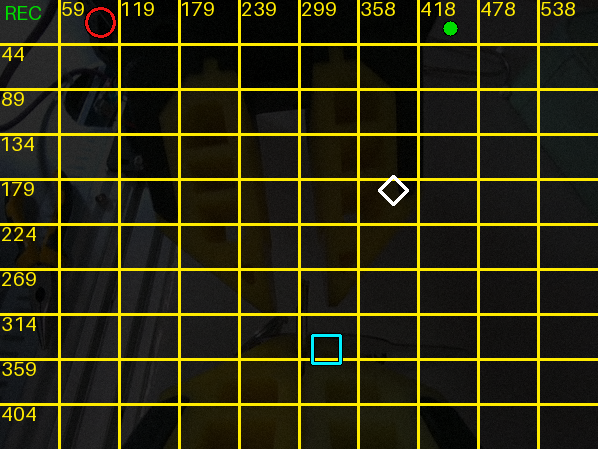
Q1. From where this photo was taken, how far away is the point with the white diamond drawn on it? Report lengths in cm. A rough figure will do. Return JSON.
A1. {"answer_cm": 9}

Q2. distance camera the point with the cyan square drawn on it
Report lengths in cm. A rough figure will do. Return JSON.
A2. {"answer_cm": 8}

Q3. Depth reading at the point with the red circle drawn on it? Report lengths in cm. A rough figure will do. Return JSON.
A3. {"answer_cm": 28}

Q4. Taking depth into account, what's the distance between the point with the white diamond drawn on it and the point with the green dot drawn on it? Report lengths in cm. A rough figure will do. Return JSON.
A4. {"answer_cm": 51}

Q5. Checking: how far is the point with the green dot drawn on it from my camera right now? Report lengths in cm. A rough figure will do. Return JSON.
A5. {"answer_cm": 49}

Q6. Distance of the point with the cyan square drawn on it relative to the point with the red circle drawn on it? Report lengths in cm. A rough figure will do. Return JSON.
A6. {"answer_cm": 31}

